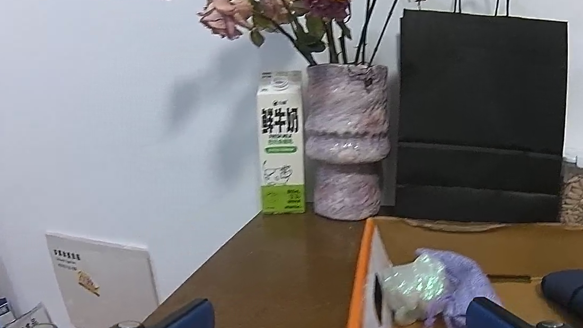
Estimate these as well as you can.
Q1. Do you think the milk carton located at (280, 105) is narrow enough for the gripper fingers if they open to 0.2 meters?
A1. Yes.

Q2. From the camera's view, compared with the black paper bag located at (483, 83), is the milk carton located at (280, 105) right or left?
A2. left

